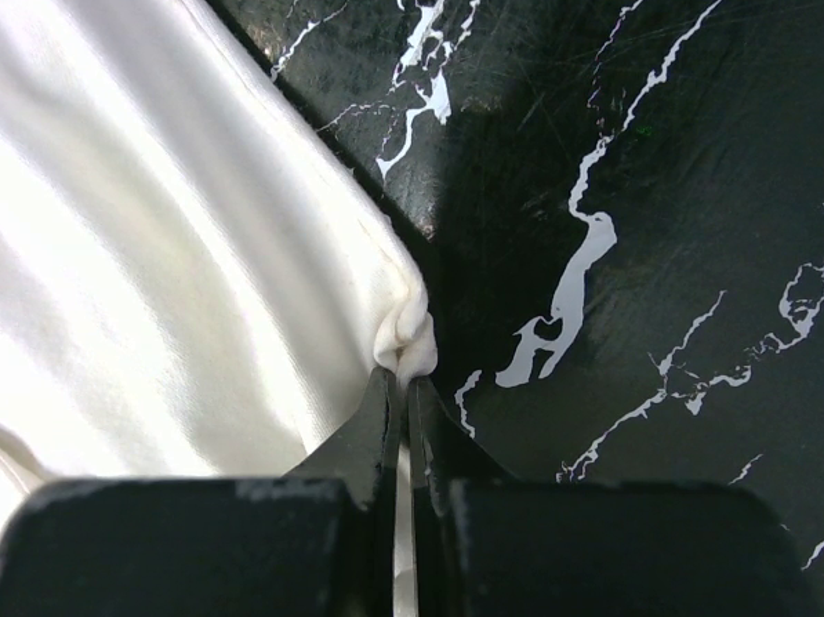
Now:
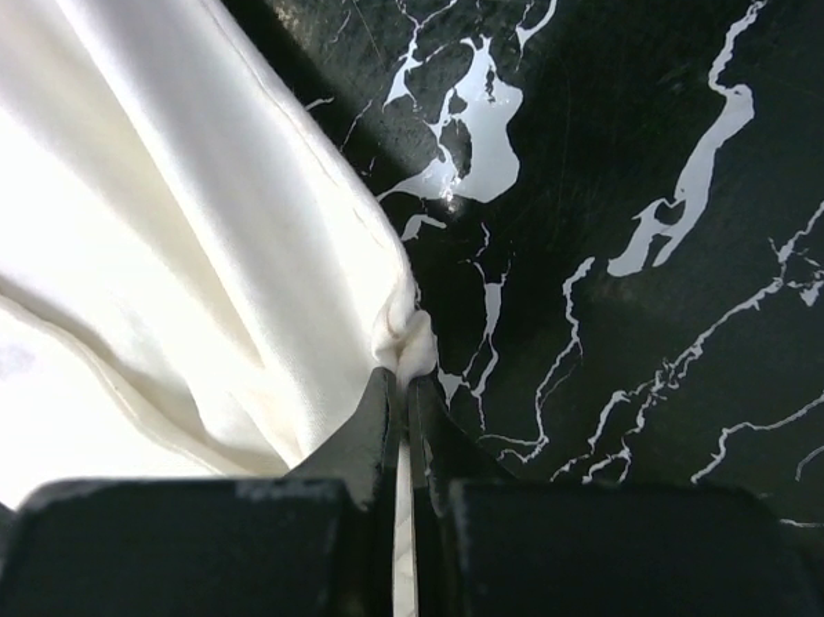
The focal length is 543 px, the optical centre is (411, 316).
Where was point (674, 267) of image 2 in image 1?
[559, 379]
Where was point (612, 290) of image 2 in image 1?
[503, 400]
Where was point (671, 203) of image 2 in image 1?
[548, 320]
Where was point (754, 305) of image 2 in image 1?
[642, 414]
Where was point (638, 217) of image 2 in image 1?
[518, 333]
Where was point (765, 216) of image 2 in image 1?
[641, 332]
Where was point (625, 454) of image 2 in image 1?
hidden
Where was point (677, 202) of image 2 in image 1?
[554, 319]
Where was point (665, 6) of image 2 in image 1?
[517, 139]
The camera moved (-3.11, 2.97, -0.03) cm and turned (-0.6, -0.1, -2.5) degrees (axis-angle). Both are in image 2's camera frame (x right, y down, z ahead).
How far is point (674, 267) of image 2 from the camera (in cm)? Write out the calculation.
Match in image 1: (559, 379)
Lens distortion: small
Corrected for the turn = (559, 379) rotated by (0.6, 0.1, 2.5) degrees = (557, 380)
Disparity in x = 557 - 674 = -117 px
Pixels from centre = 557 - 411 = 146 px
Depth = (focal length * move right - pixels from centre * move ahead) / disparity = (543 * (-3.11) - 146 * (-0.03)) / (-117) = (-1688.73 - (-4.38)) / (-117) = -1684.35 / (-117) = 14.4 cm
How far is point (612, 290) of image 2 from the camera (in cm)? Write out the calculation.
Match in image 1: (503, 400)
Lens distortion: small
Corrected for the turn = (503, 400) rotated by (0.6, 0.1, 2.5) degrees = (500, 398)
Disparity in x = 500 - 612 = -112 px
Pixels from centre = 500 - 411 = 89 px
Depth = (focal length * move right - pixels from centre * move ahead) / disparity = (543 * (-3.11) - 89 * (-0.03)) / (-112) = (-1688.73 - (-2.67)) / (-112) = -1686.06 / (-112) = 15.1 cm
